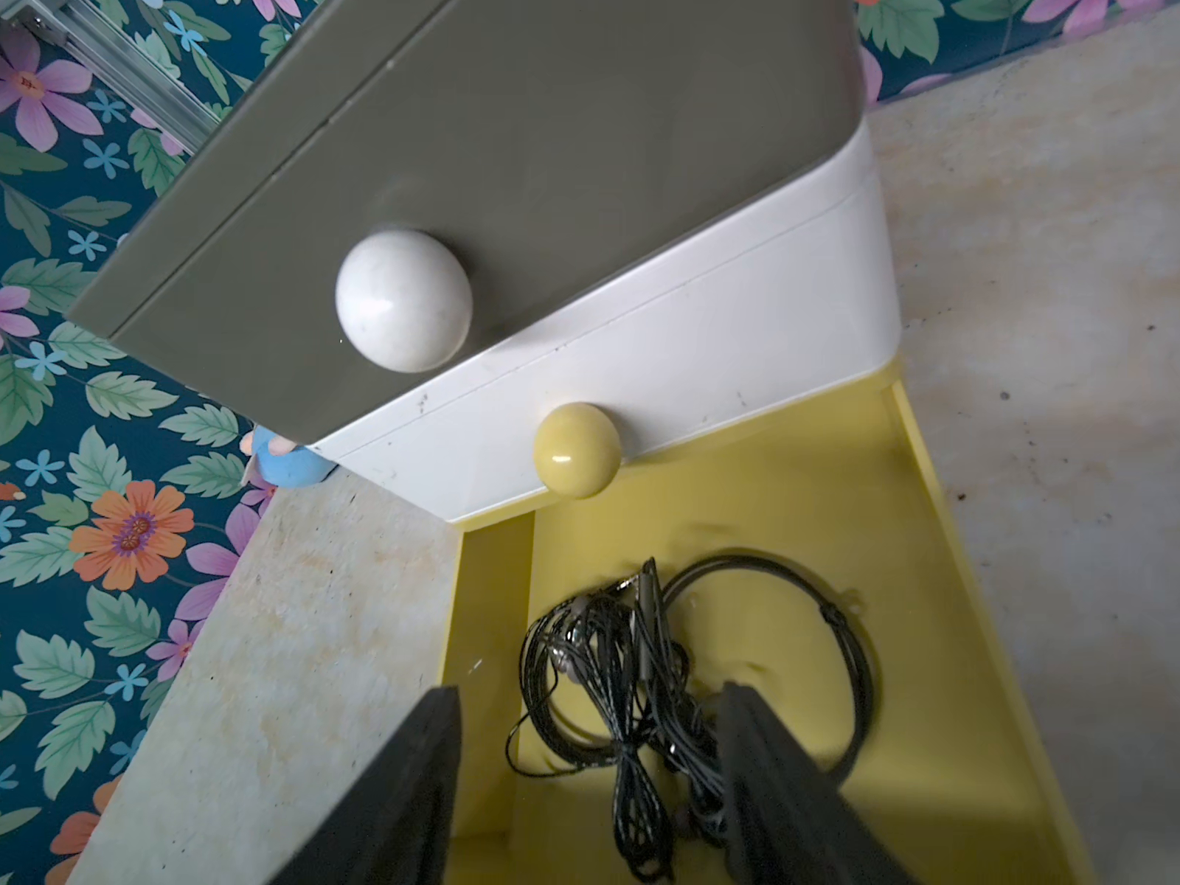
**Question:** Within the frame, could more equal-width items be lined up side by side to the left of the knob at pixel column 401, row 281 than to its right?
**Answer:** no

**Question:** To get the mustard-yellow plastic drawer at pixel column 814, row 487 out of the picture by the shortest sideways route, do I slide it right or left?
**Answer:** right

